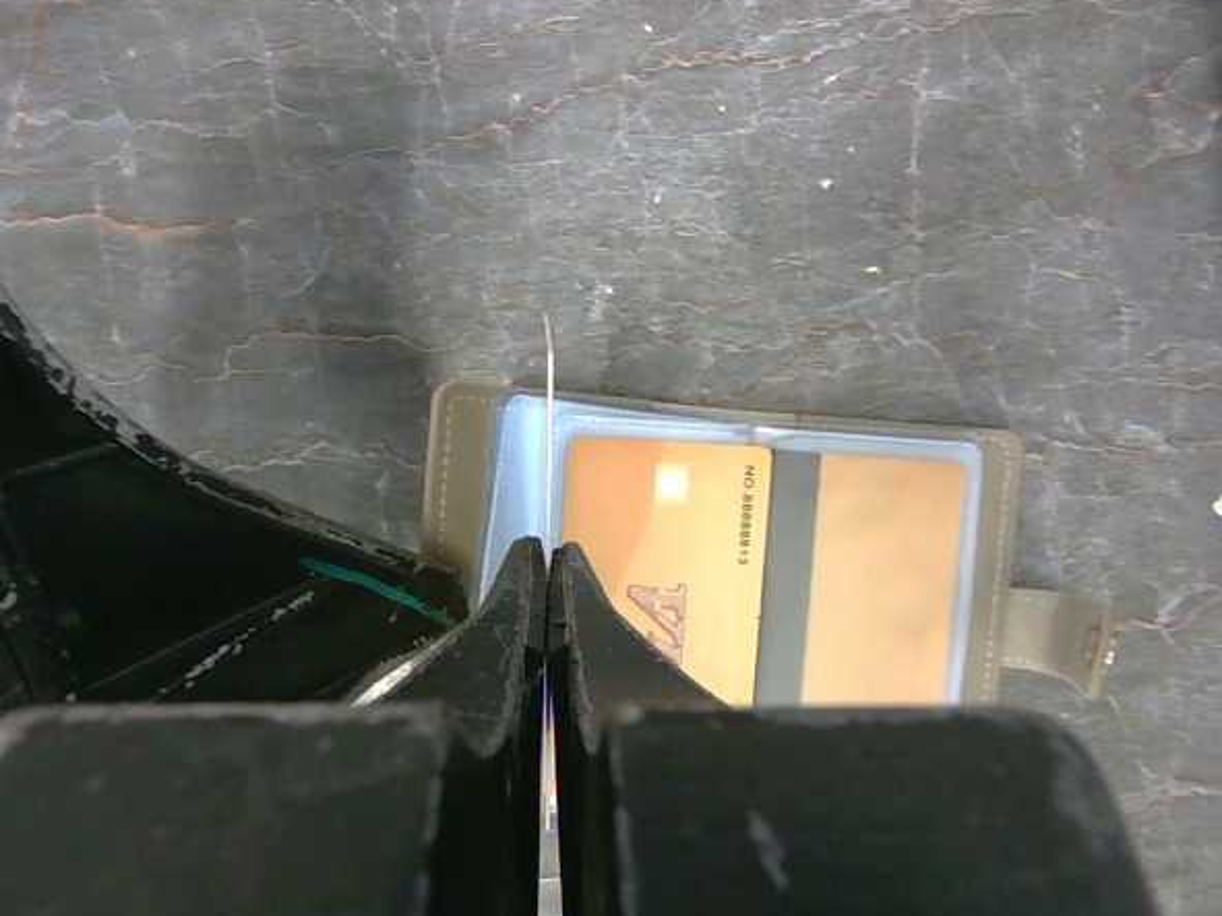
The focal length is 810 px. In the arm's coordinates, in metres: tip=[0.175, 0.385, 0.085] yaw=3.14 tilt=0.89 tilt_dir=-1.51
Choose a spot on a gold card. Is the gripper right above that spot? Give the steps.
Gold card: pixel (666, 515)
Going straight down, the gripper lands at: (569, 533)
Error right in the picture: about 0.025 m
Error up in the picture: about 0.006 m
Picture right, in the arm's axes = (cos(yaw), sin(yaw)) = (cos(3.14), sin(3.14)) = (-1.000, 0.002)
Picture up, in the arm's axes = (-sin(yaw), cos(yaw)) = (-0.002, -1.000)
Move = error right * picture right + error up * picture up = 0.025 * (-1.000, 0.002) + 0.006 * (-0.002, -1.000) = (-0.025, -0.006) m
Goal = tip + move = (0.175, 0.385) + (-0.025, -0.006) = (0.150, 0.379) m
Length of the move = sqrt((-0.025)^2 + (-0.006)^2) = 0.026 m
Lined up (within 0.02 m)? 0.026 >= 0.02, so no
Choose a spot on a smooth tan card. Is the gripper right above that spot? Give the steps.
Smooth tan card: pixel (886, 511)
Going straight down, the gripper lands at: (569, 533)
Error right in the picture: about 0.083 m
Error up in the picture: about 0.005 m
Picture right, in the arm's axes = (cos(yaw), sin(yaw)) = (cos(3.14), sin(3.14)) = (-1.000, 0.002)
Picture up, in the arm's axes = (-sin(yaw), cos(yaw)) = (-0.002, -1.000)
Move = error right * picture right + error up * picture up = 0.083 * (-1.000, 0.002) + 0.005 * (-0.002, -1.000) = (-0.083, -0.005) m
Goal = tip + move = (0.175, 0.385) + (-0.083, -0.005) = (0.092, 0.380) m
Length of the move = sqrt((-0.083)^2 + (-0.005)^2) = 0.083 m
Lined up (within 0.02 m)? 0.083 >= 0.02, so no
